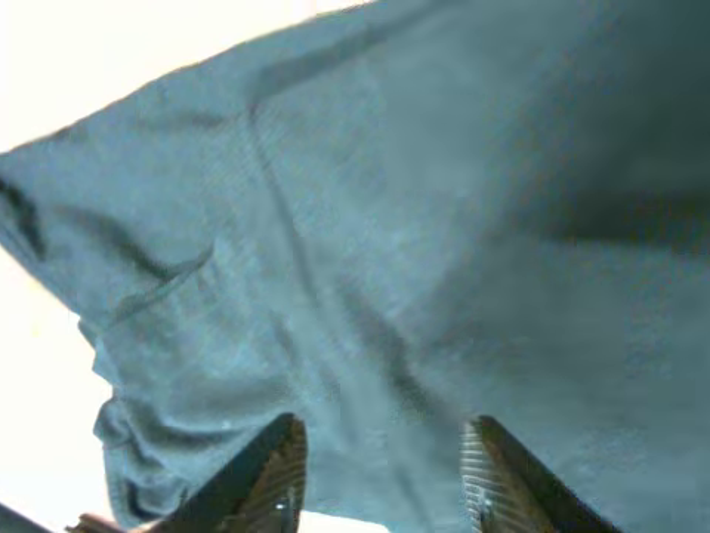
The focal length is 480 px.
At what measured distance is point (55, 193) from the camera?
261 mm

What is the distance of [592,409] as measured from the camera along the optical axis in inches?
5.84

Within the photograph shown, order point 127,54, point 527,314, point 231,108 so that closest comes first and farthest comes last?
point 527,314, point 231,108, point 127,54

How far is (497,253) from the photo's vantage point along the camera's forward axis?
14.3cm

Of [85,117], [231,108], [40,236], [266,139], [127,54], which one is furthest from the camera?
[40,236]

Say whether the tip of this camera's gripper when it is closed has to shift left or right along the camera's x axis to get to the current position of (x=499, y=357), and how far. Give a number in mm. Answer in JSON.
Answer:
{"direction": "right", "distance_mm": 42}

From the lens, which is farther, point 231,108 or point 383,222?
point 231,108

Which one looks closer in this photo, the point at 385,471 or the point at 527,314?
the point at 527,314

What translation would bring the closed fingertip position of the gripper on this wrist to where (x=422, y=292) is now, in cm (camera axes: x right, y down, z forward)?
(1.7, -2.6, 6.1)

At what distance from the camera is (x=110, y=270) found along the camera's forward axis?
9.79 inches

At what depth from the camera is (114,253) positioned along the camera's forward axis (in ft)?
0.809

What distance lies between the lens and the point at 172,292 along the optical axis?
0.231 metres

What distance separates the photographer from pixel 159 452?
9.22 inches

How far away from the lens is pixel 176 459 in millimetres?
230

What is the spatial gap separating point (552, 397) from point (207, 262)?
0.149m

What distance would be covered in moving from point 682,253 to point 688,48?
0.168 ft

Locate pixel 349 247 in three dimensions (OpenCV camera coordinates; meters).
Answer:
(-0.002, -0.006, 0.163)

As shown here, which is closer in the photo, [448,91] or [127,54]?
[448,91]

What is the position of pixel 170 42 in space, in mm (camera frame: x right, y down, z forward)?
(-76, -93, 202)

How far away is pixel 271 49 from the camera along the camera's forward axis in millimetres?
178

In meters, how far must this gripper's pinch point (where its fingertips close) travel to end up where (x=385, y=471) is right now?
0.099

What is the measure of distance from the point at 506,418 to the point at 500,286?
48 mm

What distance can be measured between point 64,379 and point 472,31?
37.7 centimetres

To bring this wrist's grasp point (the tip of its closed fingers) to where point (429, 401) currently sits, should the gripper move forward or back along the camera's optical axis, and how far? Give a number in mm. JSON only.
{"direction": "forward", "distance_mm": 72}

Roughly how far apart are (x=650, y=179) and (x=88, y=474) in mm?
464

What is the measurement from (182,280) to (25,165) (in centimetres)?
12.0

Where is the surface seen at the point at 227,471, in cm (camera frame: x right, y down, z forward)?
(-1.8, 2.9, 6.9)
